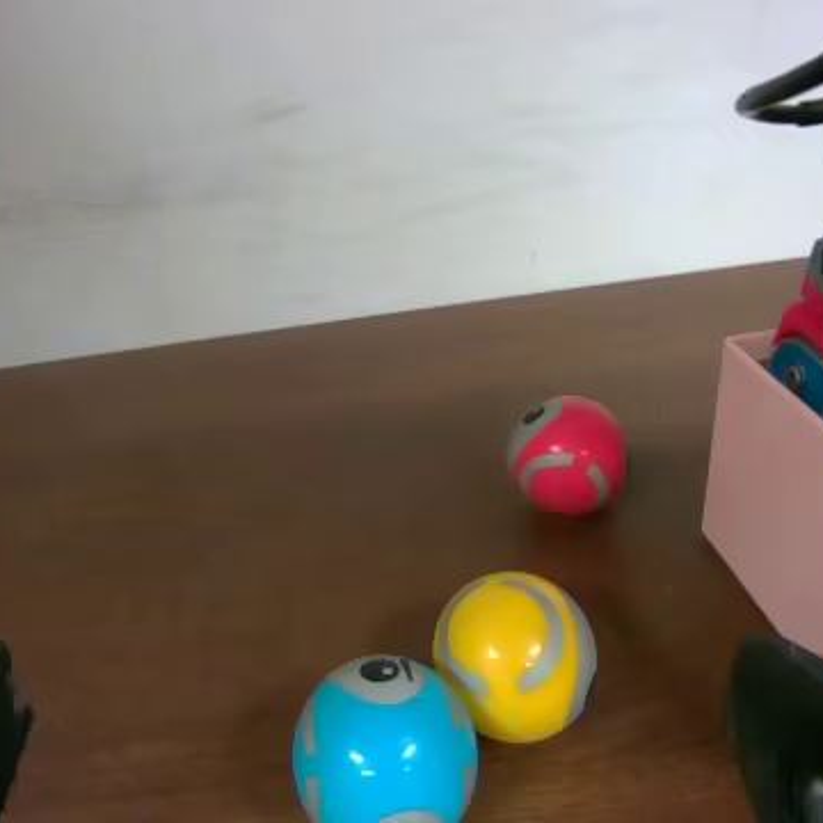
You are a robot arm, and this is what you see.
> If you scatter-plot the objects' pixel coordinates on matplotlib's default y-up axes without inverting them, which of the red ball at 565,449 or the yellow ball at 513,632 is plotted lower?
the red ball
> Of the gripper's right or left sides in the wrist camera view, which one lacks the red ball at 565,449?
left
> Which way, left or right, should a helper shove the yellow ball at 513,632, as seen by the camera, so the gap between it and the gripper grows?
right
